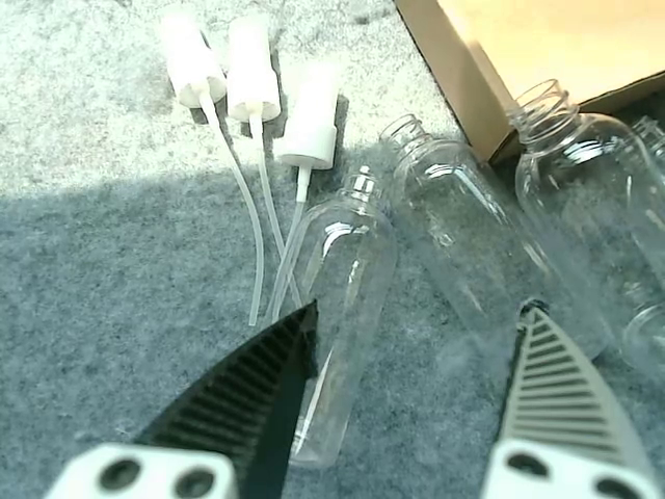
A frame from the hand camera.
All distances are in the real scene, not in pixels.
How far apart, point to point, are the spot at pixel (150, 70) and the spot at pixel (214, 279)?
11 centimetres
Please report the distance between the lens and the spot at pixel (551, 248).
19 centimetres
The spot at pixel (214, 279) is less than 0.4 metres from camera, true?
yes
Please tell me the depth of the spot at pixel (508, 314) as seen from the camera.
20 centimetres
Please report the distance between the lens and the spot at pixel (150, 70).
22 centimetres
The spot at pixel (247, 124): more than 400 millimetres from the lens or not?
no
